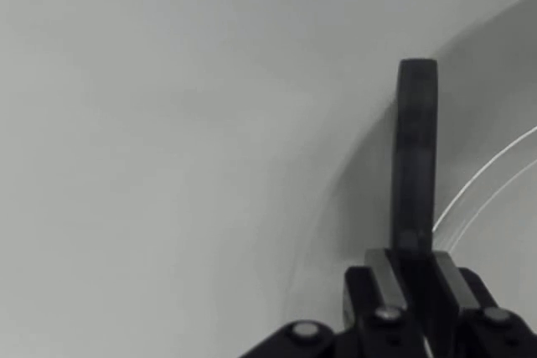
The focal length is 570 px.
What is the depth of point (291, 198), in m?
0.199
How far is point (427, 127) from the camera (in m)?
0.161
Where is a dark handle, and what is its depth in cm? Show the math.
Pixel: (415, 145)
Opposite edges: (410, 258), (417, 59)
Apparent size = √((417 − 410)² + (258 − 59)²) = 199 px
Real size ≈ 5.6 cm
Distance = focal length × real size ÷ apparent size = 570 × 5.6 ÷ 199 = 16.0 cm
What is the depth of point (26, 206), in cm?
20.5
